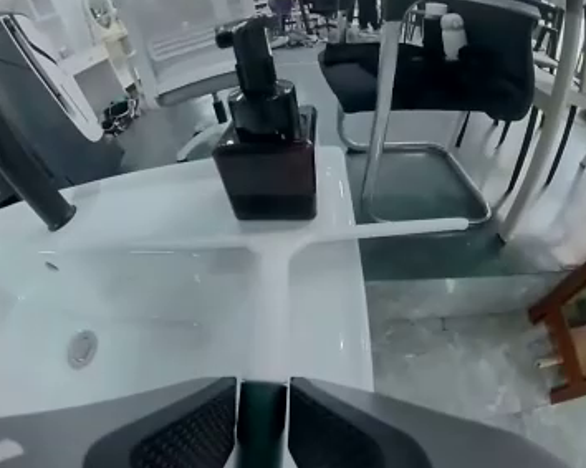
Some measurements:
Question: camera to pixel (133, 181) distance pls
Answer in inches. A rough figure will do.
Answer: 10 inches

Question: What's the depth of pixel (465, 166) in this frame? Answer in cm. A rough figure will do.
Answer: 94 centimetres

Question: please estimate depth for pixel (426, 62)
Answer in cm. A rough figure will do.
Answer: 56 centimetres

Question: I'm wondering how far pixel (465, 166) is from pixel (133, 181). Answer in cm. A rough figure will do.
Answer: 115 centimetres

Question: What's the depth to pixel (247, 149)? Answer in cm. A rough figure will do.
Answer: 15 centimetres

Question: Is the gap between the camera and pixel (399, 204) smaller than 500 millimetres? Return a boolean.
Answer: False

